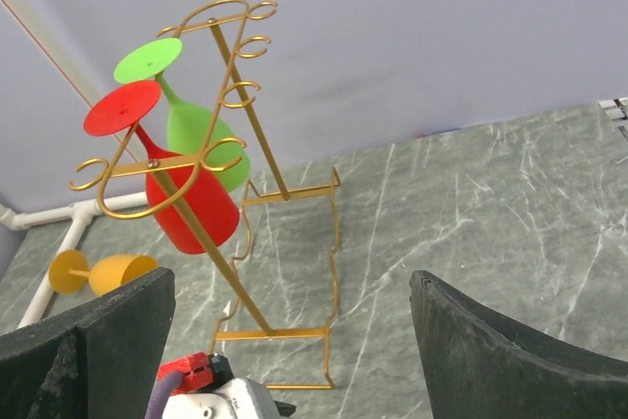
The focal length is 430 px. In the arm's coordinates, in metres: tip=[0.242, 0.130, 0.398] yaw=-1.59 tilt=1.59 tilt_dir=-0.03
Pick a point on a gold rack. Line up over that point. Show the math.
Gold rack: at (153, 167)
Spot straight below the gripper: below the picture
Error right in the picture ≈ -0.132 m
Error up in the picture ≈ 0.161 m
Picture right, in the arm's axes = (cos(yaw), sin(yaw)) = (cos(-1.59), sin(-1.59)) = (-0.019, -1.000)
Picture up, in the arm's axes = (-sin(yaw), cos(yaw)) = (1.000, -0.019)
Move = error right × picture right + error up × picture up = -0.132 × (-0.019, -1.000) + 0.161 × (1.000, -0.019) = (0.164, 0.129) m
Target = tip + move = (0.242, 0.130) + (0.164, 0.129) = (0.406, 0.259) m
Length of the move = √(0.164² + 0.129²) = 0.209 m
Already lined up (within 0.02 m)? 0.209 ≥ 0.02, so no
